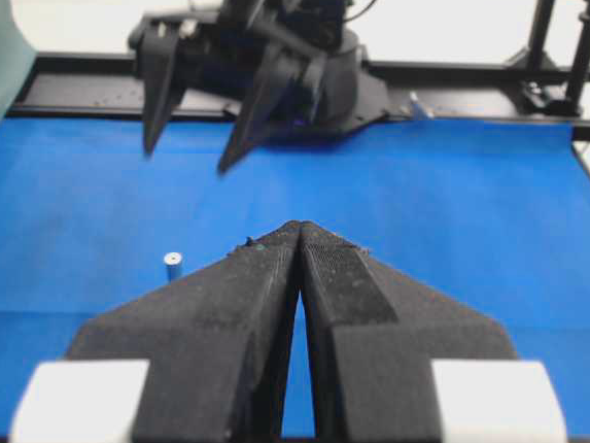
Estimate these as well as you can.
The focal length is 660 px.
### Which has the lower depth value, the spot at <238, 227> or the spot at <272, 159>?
In this photo, of the spot at <238, 227> and the spot at <272, 159>, the one closer to the camera is the spot at <238, 227>.

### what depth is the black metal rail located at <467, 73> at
The range from the camera to the black metal rail located at <467, 73> is 87.9 cm.

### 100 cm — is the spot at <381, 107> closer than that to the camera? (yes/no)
yes

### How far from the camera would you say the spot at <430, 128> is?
The camera's distance to the spot at <430, 128> comes out to 76.4 cm.

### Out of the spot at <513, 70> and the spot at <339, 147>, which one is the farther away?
Seen from the camera, of the spot at <513, 70> and the spot at <339, 147> the further one is the spot at <513, 70>.

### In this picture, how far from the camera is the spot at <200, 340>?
The spot at <200, 340> is at a depth of 6.1 cm.

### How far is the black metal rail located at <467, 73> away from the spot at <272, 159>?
From the black metal rail located at <467, 73> to the spot at <272, 159> it is 33.4 cm.

